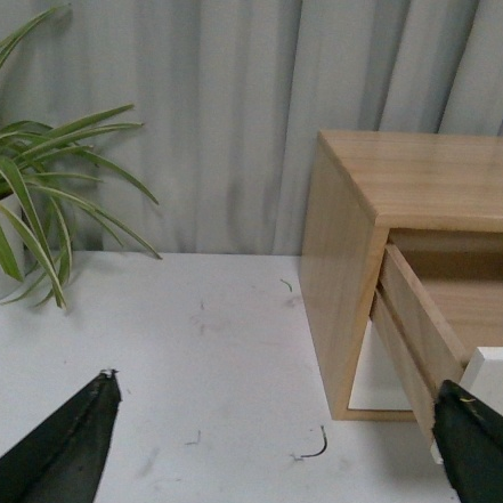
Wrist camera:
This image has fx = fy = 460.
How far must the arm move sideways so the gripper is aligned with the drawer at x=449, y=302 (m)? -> Right by 0.174 m.
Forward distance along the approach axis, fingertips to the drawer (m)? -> Around 0.236 m.
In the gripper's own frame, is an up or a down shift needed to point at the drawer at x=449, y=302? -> Down.
